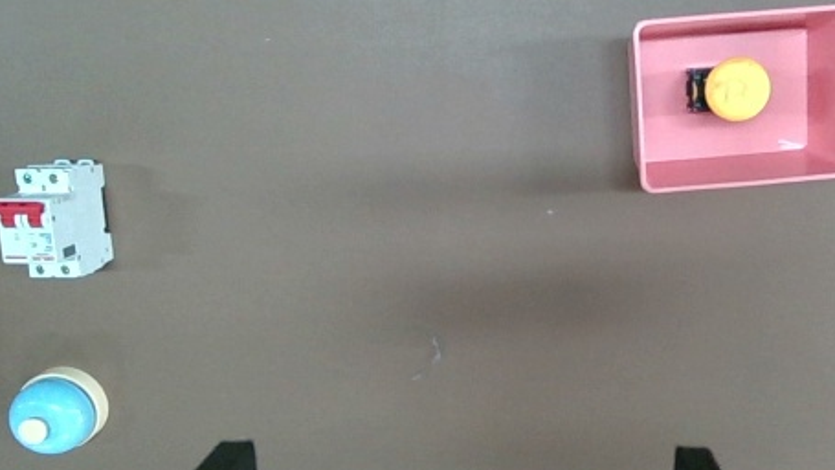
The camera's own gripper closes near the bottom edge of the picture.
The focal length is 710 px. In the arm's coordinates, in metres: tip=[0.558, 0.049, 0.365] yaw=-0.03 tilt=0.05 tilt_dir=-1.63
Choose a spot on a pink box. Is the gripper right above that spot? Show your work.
Pink box: pixel (804, 138)
Spot straight below the gripper: (499, 203)
Gap right in the image ≈ 0.224 m
Gap up in the image ≈ 0.047 m
Image right, in the arm's axes = (cos(yaw), sin(yaw)) = (cos(-0.03), sin(-0.03)) = (1.000, -0.030)
Image up, in the arm's axes = (-sin(yaw), cos(yaw)) = (0.030, 1.000)
Move = gap right × image right + gap up × image up = 0.224 × (1.000, -0.030) + 0.047 × (0.030, 1.000) = (0.225, 0.040) m
Goal = tip + move = (0.558, 0.049) + (0.225, 0.040) = (0.783, 0.089) m
Length of the move = √(0.225² + 0.040²) = 0.229 m
Lined up (within 0.02 m)? 0.229 ≥ 0.02, so no
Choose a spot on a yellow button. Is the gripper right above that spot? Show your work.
Yellow button: pixel (740, 83)
Spot straight below the gripper: (499, 203)
Gap right in the image ≈ 0.148 m
Gap up in the image ≈ 0.086 m
Image right, in the arm's axes = (cos(yaw), sin(yaw)) = (cos(-0.03), sin(-0.03)) = (1.000, -0.030)
Image up, in the arm's axes = (-sin(yaw), cos(yaw)) = (0.030, 1.000)
Move = gap right × image right + gap up × image up = 0.148 × (1.000, -0.030) + 0.086 × (0.030, 1.000) = (0.151, 0.082) m
Goal = tip + move = (0.558, 0.049) + (0.151, 0.082) = (0.709, 0.131) m
Length of the move = √(0.151² + 0.082²) = 0.172 m
Lined up (within 0.02 m)? 0.172 ≥ 0.02, so no
